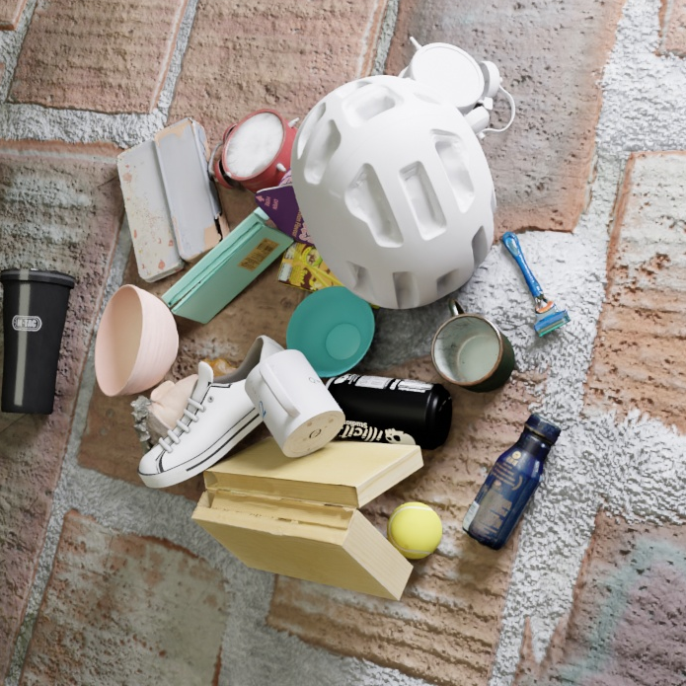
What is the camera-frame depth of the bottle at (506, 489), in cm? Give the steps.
Edges: (545, 420), (477, 541)
Physical size across the line of sight ~ 15.9 cm
Size in pixels = sqrt((545 - 477)**2 + (541 - 420)**2) = 139 px
Focal length ~ 910 px
Distance = focal length * physical size / size in pixels = 910 * 15.9 / 139 = 104.1 cm
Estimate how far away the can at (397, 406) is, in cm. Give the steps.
Edges: (328, 390), (452, 404)
Physical size across the line of sight ~ 15.2 cm
Size in pixels = sqrt((452 - 328)**2 + (404 - 390)**2) = 125 px
Distance = focal length * physical size / size in pixels = 910 * 15.2 / 125 = 110.7 cm
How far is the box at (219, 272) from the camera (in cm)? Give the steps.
Edges: (177, 316), (273, 227)
Physical size across the line of sight ~ 17.7 cm
Size in pixels = sqrt((273 - 177)**2 + (316 - 227)**2) = 131 px
Distance = focal length * physical size / size in pixels = 910 * 17.7 / 131 = 123.0 cm
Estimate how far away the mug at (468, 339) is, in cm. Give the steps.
Edges: (435, 332), (512, 371)
Physical size across the line of sight ~ 10.3 cm
Size in pixels = sqrt((512 - 435)**2 + (371 - 332)**2) = 86 px
Distance = focal length * physical size / size in pixels = 910 * 10.3 / 86 = 109.0 cm
